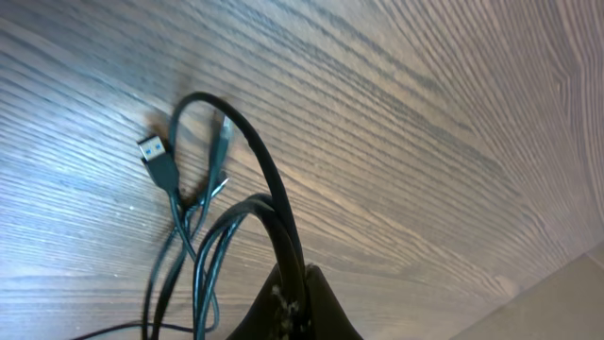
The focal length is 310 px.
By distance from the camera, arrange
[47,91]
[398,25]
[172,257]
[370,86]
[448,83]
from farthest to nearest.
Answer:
1. [172,257]
2. [448,83]
3. [370,86]
4. [398,25]
5. [47,91]

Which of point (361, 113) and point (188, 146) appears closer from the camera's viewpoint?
point (188, 146)

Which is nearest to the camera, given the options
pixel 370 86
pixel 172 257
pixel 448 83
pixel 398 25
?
pixel 398 25

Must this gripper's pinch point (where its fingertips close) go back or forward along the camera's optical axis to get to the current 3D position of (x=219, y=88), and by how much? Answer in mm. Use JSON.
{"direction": "forward", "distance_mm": 85}

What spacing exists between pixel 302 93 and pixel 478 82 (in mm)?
150

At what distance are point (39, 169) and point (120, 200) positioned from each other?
48 mm

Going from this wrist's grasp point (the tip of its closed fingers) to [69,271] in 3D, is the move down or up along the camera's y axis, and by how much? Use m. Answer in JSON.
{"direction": "down", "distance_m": 0.044}

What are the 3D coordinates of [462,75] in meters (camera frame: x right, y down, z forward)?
(0.123, -0.074, 0.235)

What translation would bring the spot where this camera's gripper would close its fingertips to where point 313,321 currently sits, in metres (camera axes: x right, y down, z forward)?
(0.003, -0.004, -0.035)

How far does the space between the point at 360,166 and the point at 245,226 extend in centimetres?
11.1

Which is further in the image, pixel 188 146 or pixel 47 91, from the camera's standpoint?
pixel 188 146

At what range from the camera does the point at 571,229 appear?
557 mm

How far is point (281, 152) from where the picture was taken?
0.226 m

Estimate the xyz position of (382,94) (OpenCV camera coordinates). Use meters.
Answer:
(0.058, -0.055, 0.222)

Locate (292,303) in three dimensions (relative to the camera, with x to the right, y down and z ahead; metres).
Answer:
(-0.003, 0.031, 0.072)

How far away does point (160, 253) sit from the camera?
25.4cm

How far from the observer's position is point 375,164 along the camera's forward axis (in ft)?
0.880

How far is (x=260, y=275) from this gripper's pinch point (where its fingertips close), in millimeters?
244

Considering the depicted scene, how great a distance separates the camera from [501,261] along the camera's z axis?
1.794ft

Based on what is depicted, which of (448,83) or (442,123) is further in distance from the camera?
(442,123)

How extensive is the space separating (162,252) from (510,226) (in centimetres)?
47.4

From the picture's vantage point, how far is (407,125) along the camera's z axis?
0.820ft

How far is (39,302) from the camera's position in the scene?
24.6 cm

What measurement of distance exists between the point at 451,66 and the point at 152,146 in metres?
0.216

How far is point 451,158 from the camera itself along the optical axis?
29.9cm

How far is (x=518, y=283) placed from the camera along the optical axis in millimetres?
685

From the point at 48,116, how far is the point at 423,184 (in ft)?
0.989
